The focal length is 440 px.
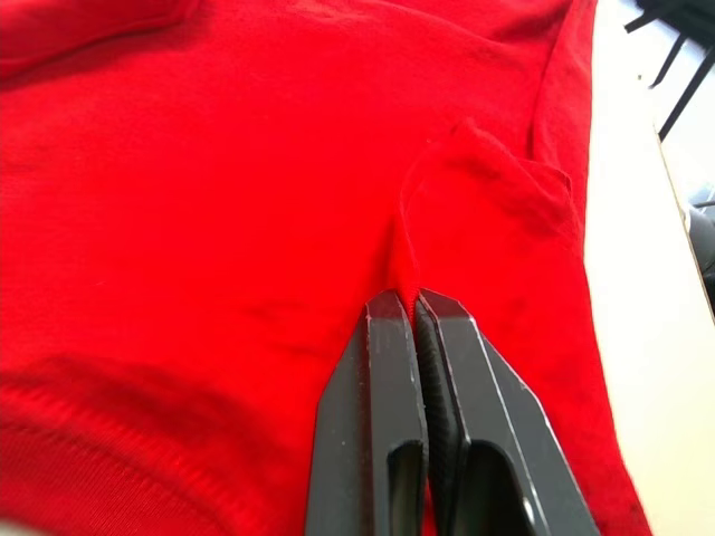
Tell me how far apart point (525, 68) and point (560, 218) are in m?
0.11

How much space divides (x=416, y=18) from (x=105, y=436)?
213mm

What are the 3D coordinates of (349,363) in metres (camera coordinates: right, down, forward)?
(-0.001, 0.015, 0.068)

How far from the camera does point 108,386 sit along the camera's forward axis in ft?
0.28

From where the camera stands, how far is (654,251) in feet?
0.62

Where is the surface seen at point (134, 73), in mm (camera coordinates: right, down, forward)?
(-72, -63, 140)

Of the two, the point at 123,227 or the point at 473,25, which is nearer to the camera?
the point at 123,227

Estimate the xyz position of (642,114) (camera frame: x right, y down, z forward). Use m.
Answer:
(0.155, -0.083, 0.236)

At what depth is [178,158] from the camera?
4.95 inches

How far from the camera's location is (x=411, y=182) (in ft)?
0.47

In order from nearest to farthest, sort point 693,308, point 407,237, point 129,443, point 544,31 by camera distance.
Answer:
point 129,443, point 407,237, point 693,308, point 544,31

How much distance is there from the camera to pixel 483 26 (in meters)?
0.23

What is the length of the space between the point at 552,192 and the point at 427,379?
121 millimetres

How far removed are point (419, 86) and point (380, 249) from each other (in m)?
0.10

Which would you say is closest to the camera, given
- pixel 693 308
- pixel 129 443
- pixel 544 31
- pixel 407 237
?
pixel 129 443

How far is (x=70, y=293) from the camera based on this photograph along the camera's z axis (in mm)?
95

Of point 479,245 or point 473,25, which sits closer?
point 479,245

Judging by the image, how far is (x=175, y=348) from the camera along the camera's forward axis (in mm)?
92

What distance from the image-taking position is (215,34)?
164 millimetres

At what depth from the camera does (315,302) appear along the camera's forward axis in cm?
10.6

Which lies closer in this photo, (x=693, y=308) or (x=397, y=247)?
(x=397, y=247)

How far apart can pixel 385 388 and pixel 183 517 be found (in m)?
0.05

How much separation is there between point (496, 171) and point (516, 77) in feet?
0.29
